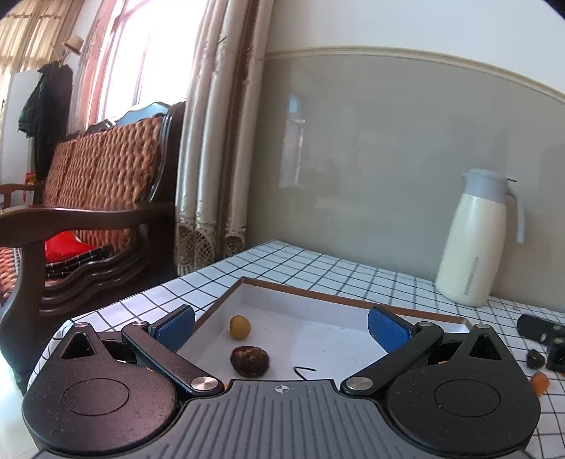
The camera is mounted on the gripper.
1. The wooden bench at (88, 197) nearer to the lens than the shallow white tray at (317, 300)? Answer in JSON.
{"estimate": false}
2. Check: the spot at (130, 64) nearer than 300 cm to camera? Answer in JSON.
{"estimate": true}
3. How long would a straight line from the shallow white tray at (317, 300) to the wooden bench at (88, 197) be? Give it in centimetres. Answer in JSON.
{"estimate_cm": 106}
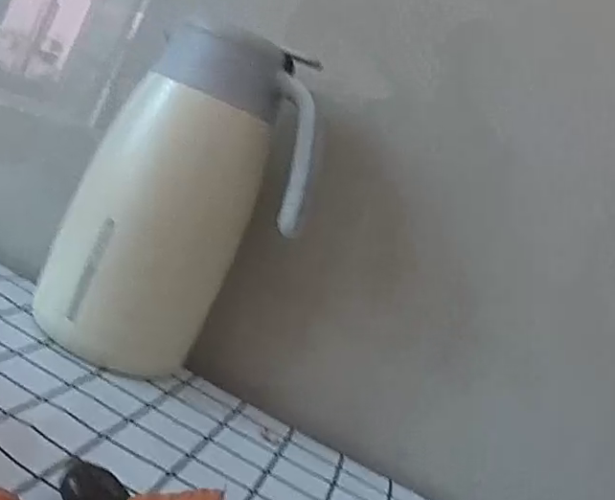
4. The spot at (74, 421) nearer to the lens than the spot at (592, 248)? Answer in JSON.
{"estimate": true}
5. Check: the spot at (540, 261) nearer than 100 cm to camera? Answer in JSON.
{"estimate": true}
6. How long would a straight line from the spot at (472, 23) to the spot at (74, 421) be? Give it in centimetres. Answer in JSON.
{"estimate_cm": 45}
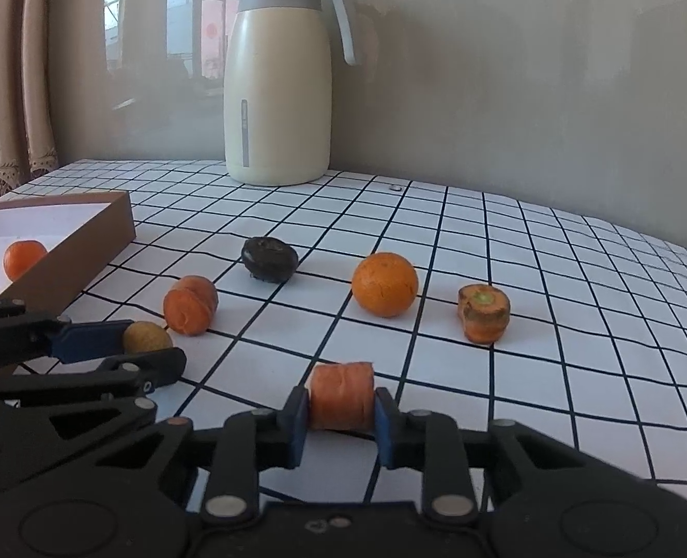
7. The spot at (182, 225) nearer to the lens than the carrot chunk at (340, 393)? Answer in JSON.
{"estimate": false}
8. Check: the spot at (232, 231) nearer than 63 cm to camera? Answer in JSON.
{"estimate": true}
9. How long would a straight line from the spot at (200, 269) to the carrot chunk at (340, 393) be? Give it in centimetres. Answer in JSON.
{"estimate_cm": 18}
